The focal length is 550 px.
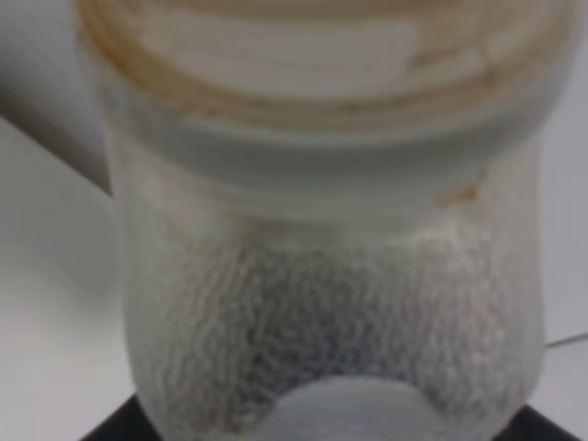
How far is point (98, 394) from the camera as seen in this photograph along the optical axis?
0.812 feet

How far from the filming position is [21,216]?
0.264m

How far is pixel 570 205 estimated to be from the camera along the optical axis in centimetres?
35.2

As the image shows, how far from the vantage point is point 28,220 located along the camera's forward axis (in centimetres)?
26.5

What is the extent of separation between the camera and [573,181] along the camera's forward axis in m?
0.347

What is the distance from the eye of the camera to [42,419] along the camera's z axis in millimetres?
233

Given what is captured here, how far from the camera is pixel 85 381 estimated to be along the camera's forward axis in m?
0.247
